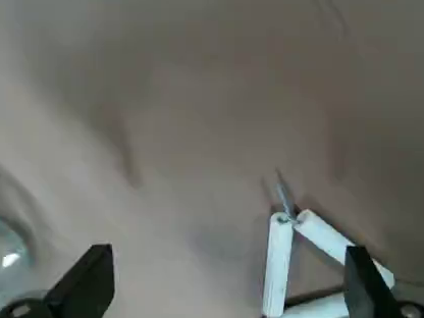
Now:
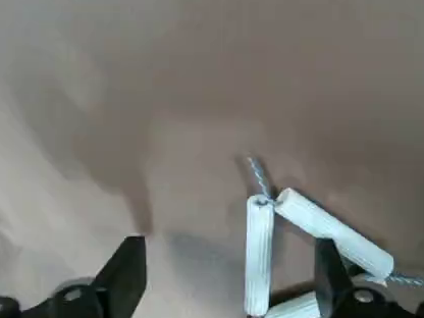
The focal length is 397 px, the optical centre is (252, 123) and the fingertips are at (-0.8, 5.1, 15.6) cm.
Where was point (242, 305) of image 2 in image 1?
[259, 307]
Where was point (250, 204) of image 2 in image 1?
[272, 221]
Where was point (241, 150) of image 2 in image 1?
[266, 173]
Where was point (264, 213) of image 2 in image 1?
[284, 230]
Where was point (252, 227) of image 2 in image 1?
[273, 241]
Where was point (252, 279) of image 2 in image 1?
[270, 286]
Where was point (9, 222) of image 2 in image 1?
[56, 230]
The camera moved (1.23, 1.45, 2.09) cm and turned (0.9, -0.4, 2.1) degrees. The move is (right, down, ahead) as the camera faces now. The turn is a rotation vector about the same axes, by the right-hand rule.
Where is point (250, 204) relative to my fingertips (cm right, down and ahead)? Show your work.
Match in image 1: (272, 221)
Lens distortion: small
With the camera's turn undone = (272, 221) rotated by (-0.9, 0.4, -2.1) degrees = (279, 227)
Parallax in x = 279 - 250 = 29 px
Pixels from centre = 279 - 252 = 27 px
Depth = (focal length * move right - pixels from centre * move ahead) / parallax = (397 * 1.23 - 27 * 2.09) / 29 = (488.31 - 56.43) / 29 = 431.88 / 29 = 14.9 cm
Right of the camera = (x - centre x) * depth / focal length = (250 - 252) * 14.9 / 397 = -0.1 cm
Down from the camera = (y - centre y) * depth / focal length = (204 - 123) * 14.9 / 397 = 3.0 cm
From the fingertips = (right, down, depth) - fingertips = (-0.1, 3.0, 14.9) - (-0.8, 5.1, 15.6) = (0.7, -2.1, -0.7) cm
Between the fingers? no
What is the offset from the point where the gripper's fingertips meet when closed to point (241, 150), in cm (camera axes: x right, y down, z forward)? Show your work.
Match in image 1: (266, 173)
Lens distortion: small
With the camera's turn undone = (266, 173) rotated by (-0.9, 0.4, -2.1) degrees = (271, 179)
Parallax in x = 271 - 241 = 30 px
Pixels from centre = 271 - 252 = 19 px
Depth = (focal length * move right - pixels from centre * move ahead) / parallax = (397 * 1.23 - 19 * 2.09) / 30 = (488.31 - 39.71) / 30 = 448.6 / 30 = 15.0 cm
Right of the camera = (x - centre x) * depth / focal length = (241 - 252) * 15.0 / 397 = -0.4 cm
Down from the camera = (y - centre y) * depth / focal length = (150 - 123) * 15.0 / 397 = 1.0 cm
From the fingertips = (right, down, depth) - fingertips = (-0.4, 1.0, 15.0) - (-0.8, 5.1, 15.6) = (0.4, -4.1, -0.6) cm
Between the fingers? no
